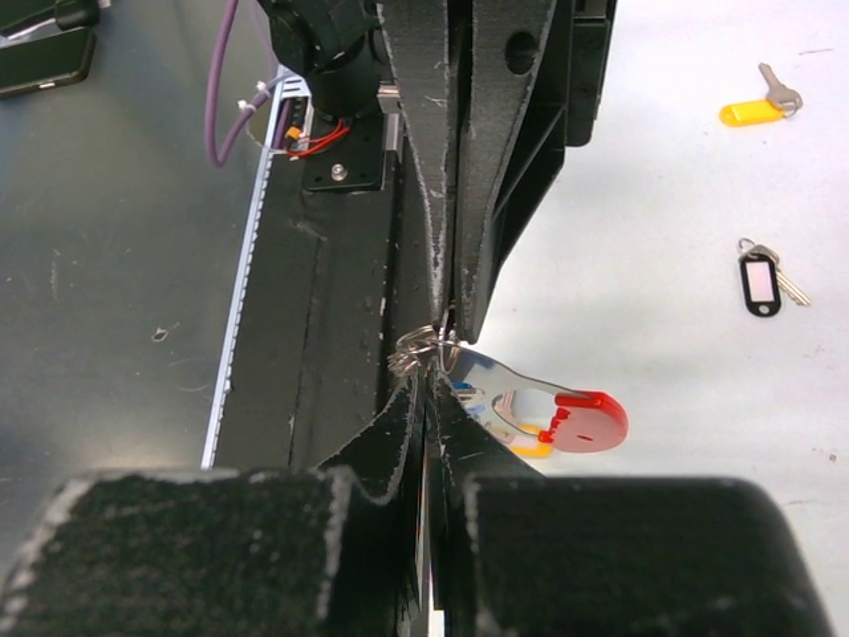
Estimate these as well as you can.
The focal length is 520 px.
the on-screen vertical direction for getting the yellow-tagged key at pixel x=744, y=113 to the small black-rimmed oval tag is down
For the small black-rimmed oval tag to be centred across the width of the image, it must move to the left.
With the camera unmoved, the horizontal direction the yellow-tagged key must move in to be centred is left.
